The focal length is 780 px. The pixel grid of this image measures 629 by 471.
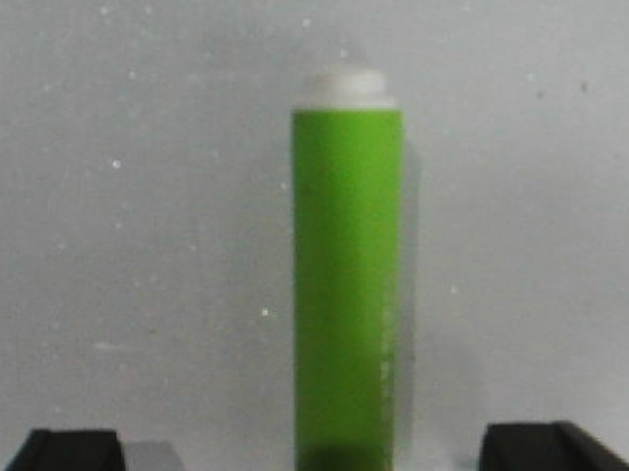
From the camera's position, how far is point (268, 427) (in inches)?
5.00

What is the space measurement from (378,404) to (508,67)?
0.175 ft

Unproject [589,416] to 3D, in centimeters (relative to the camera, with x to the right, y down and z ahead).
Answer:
(4.4, 2.9, 12.6)

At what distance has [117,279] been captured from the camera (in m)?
0.12

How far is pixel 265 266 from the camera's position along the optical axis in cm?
12.3

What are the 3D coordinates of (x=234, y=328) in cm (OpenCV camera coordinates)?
(-1.3, 1.5, 12.5)

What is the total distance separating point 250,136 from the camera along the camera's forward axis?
0.395 feet

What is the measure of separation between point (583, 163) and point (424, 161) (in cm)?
2.4

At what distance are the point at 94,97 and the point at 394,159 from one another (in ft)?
0.15

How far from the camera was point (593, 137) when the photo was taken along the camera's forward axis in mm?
120

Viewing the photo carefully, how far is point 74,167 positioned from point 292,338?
1.70 inches

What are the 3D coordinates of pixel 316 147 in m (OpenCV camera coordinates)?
(0.000, -0.012, 0.106)

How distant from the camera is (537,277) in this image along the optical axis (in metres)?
0.12

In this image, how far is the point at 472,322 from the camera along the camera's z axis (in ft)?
0.41

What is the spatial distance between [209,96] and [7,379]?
56 millimetres

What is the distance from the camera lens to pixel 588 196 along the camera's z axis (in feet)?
0.40

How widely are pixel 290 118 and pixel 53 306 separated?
50 millimetres

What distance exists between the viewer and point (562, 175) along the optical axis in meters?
0.12
